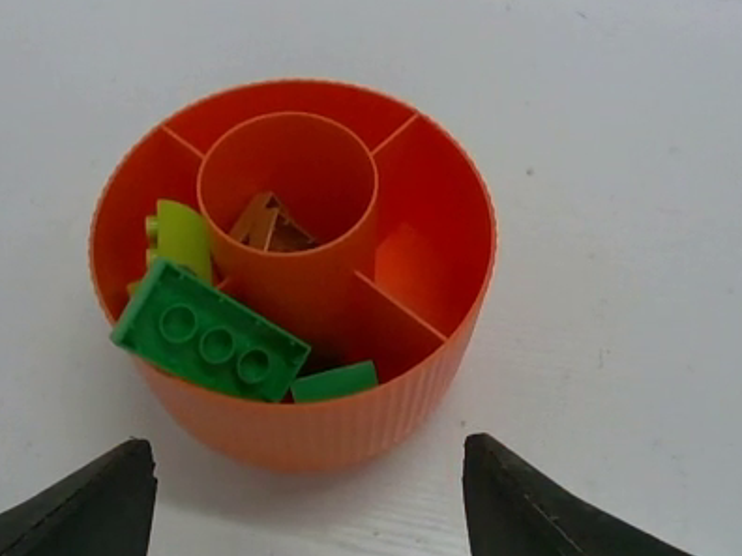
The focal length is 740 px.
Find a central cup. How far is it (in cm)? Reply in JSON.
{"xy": [302, 158], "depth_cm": 27.9}
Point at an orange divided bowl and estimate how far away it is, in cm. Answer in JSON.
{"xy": [364, 171], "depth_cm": 26.1}
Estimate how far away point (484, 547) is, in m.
0.128
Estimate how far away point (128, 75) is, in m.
0.441
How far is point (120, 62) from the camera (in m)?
0.446
